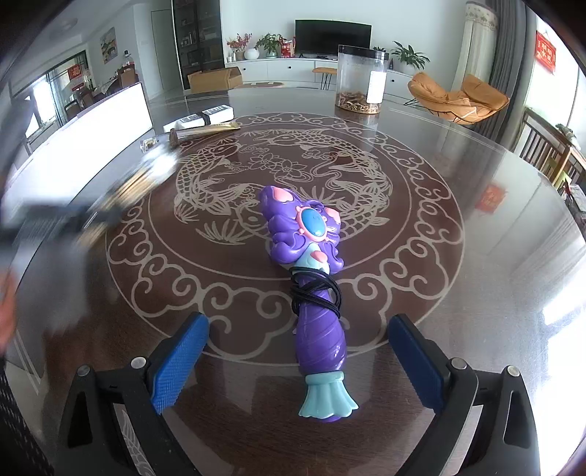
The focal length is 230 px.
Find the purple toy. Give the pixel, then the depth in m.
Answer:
(311,286), 0.104 m

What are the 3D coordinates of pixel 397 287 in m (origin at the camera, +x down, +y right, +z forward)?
(0.023, 0.064, 0.131)

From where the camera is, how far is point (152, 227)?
0.163 m

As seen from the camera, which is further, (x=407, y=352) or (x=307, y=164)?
(x=307, y=164)

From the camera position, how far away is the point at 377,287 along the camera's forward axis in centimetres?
13.2

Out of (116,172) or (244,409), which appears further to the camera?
(116,172)

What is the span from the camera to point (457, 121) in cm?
114.2

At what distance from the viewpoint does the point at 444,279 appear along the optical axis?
0.438ft

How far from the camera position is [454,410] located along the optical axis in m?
0.042

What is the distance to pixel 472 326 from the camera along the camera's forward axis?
4.38 inches

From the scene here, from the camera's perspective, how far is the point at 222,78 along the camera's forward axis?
200.9cm

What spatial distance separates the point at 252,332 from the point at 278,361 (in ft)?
0.070

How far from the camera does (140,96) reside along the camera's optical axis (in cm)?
27.0

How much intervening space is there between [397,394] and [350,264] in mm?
85

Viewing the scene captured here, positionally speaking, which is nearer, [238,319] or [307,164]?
[238,319]

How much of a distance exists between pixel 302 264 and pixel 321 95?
0.436m

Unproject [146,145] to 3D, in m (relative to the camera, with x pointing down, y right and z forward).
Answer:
(-0.140, -0.198, 0.226)

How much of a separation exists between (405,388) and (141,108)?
1.733 ft
